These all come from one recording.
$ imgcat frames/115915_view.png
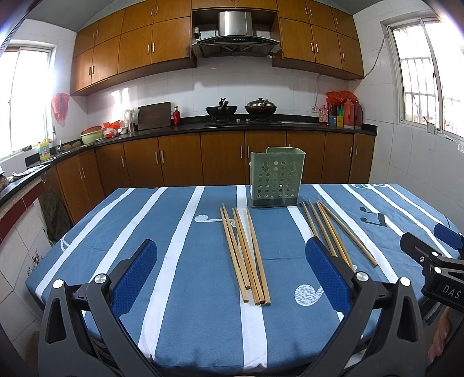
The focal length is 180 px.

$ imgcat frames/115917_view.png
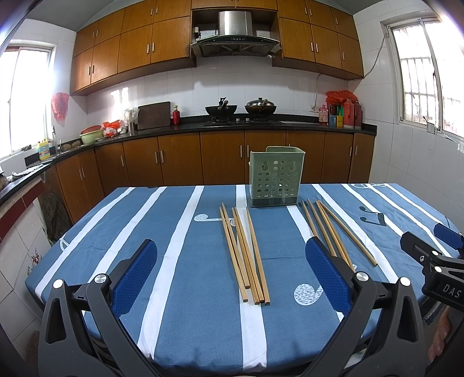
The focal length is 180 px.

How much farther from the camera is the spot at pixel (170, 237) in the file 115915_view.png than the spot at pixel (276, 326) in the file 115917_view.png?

17.7 cm

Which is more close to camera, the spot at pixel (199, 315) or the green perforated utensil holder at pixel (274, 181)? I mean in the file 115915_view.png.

The spot at pixel (199, 315)

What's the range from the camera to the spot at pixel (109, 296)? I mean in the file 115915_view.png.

5.5 cm

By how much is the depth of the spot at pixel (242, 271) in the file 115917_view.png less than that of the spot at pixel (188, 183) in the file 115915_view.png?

135.4 cm

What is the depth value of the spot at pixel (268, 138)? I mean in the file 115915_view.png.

149.5 cm

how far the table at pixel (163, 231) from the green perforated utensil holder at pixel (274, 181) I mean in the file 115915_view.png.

28.4 cm

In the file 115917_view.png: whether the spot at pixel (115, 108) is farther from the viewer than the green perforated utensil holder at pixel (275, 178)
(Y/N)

Y

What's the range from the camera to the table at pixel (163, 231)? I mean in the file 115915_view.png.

36.0 cm

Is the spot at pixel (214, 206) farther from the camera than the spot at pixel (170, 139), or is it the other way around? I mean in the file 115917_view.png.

The spot at pixel (170, 139)

